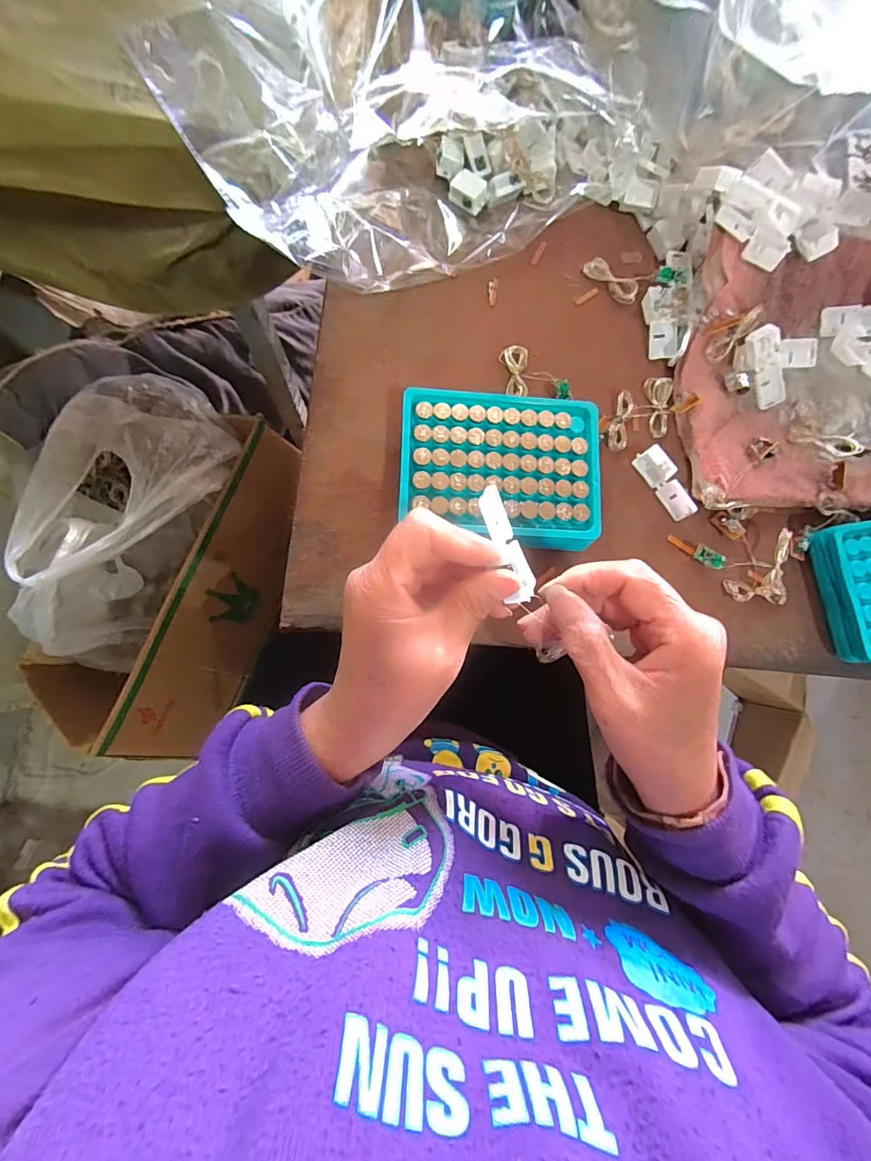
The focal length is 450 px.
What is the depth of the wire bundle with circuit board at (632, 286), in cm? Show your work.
Opposite edges: (583, 276), (689, 286)
Actual size ≈ 8.2 cm
Size in the image = √((689 − 583)² + (286 − 276)²) = 106 px
Depth = focal length × actual size ÷ size in the image = 450 × 8.2 ÷ 106 = 34.8 cm
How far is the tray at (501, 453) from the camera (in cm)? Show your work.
Opposite edges: (399, 472), (600, 472)
Actual size ≈ 13.8 cm
Size in the image = 600 − 399 = 201 px
Depth = focal length × actual size ÷ size in the image = 450 × 13.8 ÷ 201 = 30.9 cm
